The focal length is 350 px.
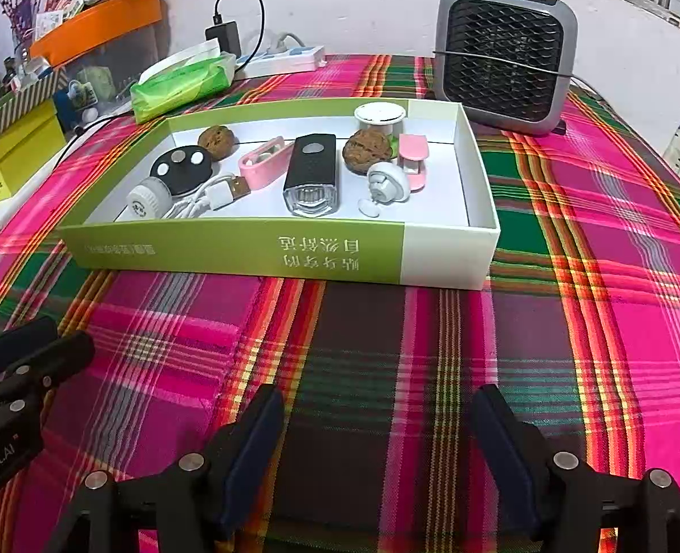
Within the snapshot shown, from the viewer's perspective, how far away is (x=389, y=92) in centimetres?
33.9

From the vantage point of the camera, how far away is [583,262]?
0.156 meters

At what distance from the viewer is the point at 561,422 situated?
0.340 ft

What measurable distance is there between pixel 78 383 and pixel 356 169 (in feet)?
0.645

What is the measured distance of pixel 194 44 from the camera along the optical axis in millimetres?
554

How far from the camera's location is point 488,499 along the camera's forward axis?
3.56 inches

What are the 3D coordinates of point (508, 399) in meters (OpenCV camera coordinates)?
(0.062, 0.045, 0.114)

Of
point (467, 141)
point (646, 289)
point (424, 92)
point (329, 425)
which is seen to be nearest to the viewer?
point (329, 425)

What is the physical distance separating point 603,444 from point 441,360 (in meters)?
0.076

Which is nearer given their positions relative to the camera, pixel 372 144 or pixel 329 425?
pixel 329 425

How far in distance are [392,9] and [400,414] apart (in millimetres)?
594

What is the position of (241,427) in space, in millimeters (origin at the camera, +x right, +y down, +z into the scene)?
(-27, 40, 85)

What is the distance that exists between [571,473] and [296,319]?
118 mm

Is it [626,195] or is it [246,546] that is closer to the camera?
[246,546]

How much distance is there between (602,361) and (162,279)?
21.9 cm

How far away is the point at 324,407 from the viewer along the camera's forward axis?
121 millimetres

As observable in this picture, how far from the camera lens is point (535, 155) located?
0.228 m

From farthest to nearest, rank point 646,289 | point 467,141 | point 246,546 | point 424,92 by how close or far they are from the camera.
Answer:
point 424,92 → point 467,141 → point 646,289 → point 246,546

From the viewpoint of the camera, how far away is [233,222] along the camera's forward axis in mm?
140

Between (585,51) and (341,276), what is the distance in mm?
595

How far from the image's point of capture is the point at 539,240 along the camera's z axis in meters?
0.169

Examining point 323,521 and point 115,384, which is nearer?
point 323,521

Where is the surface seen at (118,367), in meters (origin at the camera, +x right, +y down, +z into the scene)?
(-0.106, 0.040, 0.138)
